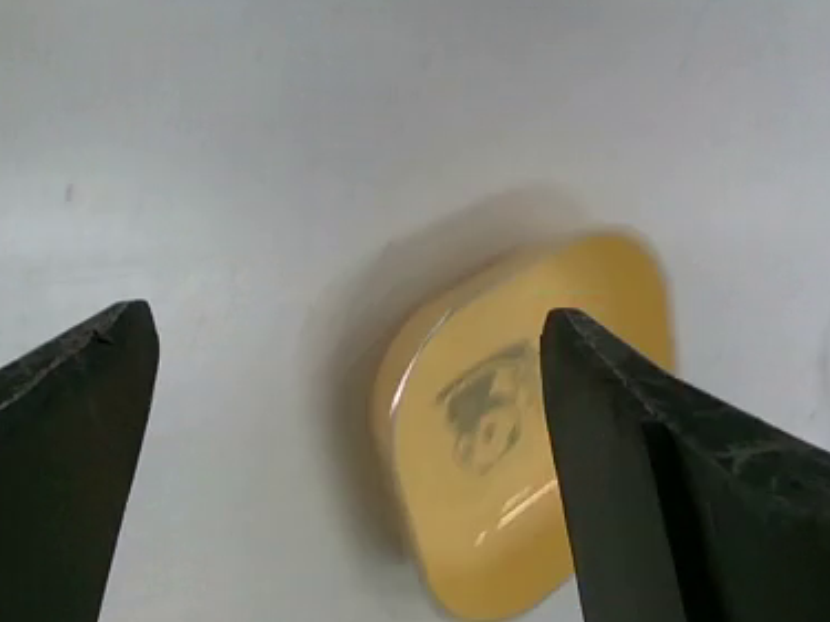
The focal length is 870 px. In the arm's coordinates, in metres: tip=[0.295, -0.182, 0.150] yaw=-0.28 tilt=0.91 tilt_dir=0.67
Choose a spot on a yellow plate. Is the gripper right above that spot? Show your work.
Yellow plate: pixel (459, 401)
Spot straight below the gripper: (102, 220)
Offset right in the image: about 0.135 m
Offset up in the image: about -0.086 m
Image right, in the arm's axes = (cos(yaw), sin(yaw)) = (cos(-0.28), sin(-0.28)) = (0.961, -0.276)
Image up, in the arm's axes = (-sin(yaw), cos(yaw)) = (0.276, 0.961)
Move = offset right * image right + offset up * image up = 0.135 * (0.961, -0.276) + (-0.086) * (0.276, 0.961) = (0.106, -0.120) m
New position = tip + move = (0.295, -0.182) + (0.106, -0.120) = (0.401, -0.302) m
Distance to move = sqrt(0.106^2 + (-0.120)^2) = 0.160 m
Lined up (within 0.02 m)? 0.160 >= 0.02, so no
